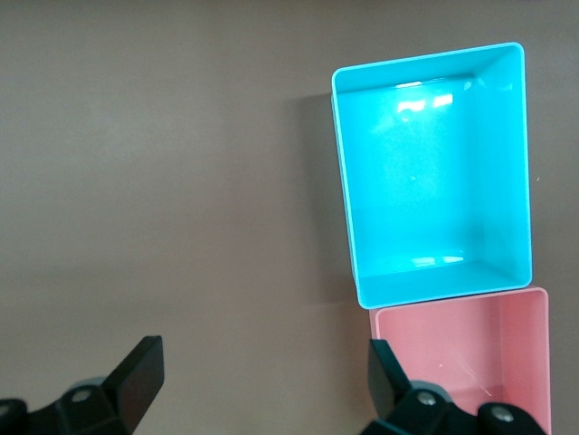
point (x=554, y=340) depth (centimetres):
59.8
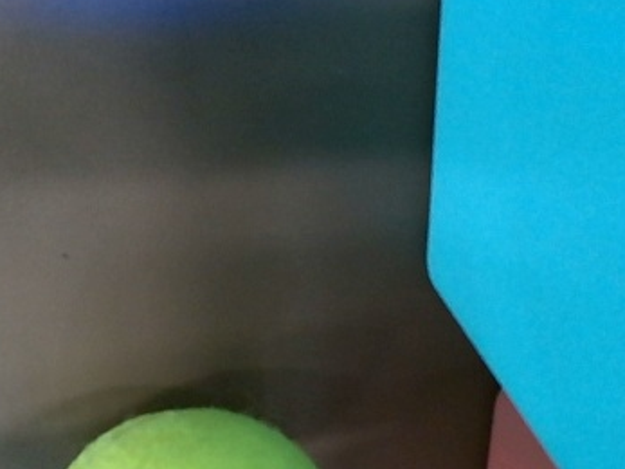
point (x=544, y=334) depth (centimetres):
11.3
